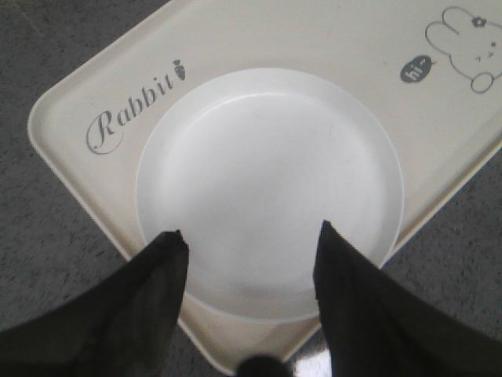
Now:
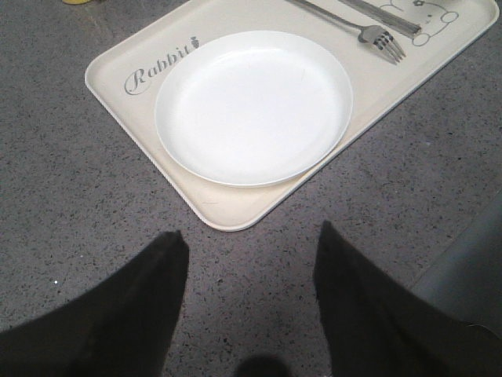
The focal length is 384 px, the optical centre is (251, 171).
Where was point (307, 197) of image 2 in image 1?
hidden
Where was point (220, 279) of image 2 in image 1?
out of view
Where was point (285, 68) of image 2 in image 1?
[307, 120]
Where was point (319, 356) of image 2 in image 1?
out of view
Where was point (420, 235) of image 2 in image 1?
out of view
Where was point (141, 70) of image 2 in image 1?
[107, 113]
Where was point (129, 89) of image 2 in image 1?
[93, 146]
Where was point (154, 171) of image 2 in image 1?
hidden
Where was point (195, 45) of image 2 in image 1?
[181, 75]
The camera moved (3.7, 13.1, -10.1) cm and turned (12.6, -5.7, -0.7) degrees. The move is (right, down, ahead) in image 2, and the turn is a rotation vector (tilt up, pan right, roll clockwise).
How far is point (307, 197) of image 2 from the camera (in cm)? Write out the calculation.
Same point in image 1: hidden, so can't triangulate
Estimated depth ≈ 32.2 cm
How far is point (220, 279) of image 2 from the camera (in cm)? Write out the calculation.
Same point in image 1: out of view, so can't triangulate
Estimated depth ≈ 29.5 cm
